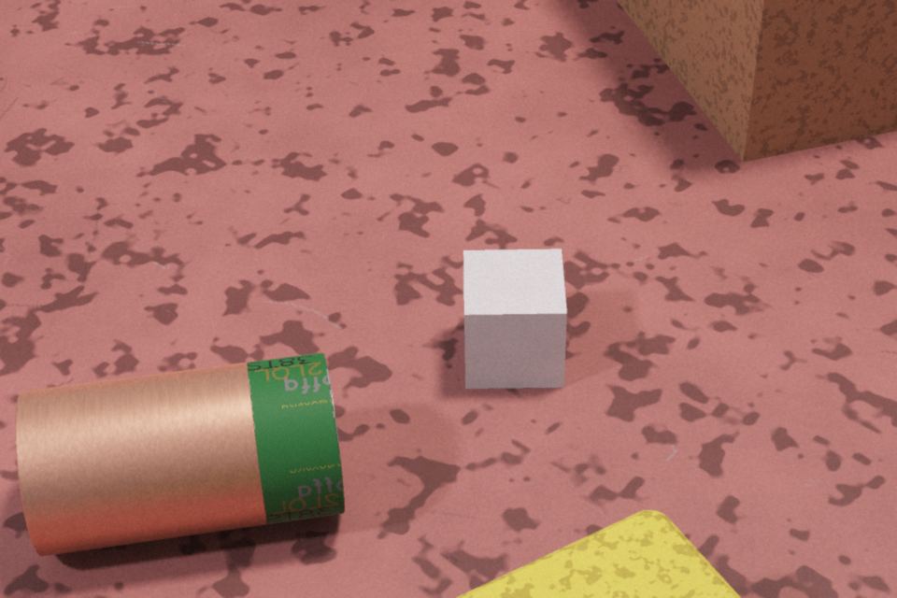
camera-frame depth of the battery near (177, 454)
roughly 29.8 centimeters

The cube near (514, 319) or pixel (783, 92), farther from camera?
pixel (783, 92)

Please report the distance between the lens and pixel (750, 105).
roughly 40.3 centimeters

